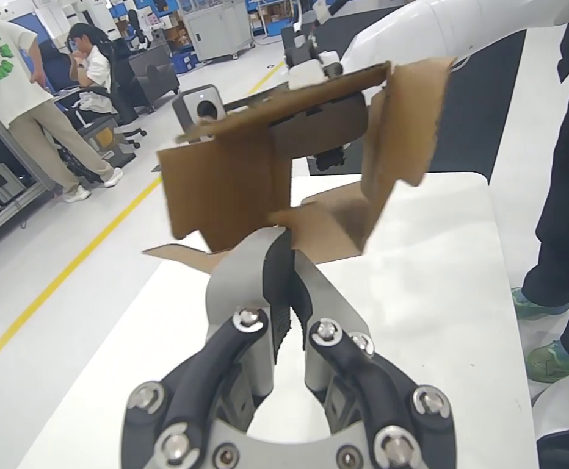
the spot at pixel <39, 230> depth from viewpoint - 2247 millimetres
distance the spot at pixel <134, 150> to the spot at pixel <250, 300> - 3449 millimetres
which farther the spot at pixel <250, 300> vs the spot at pixel <164, 62> - the spot at pixel <164, 62>
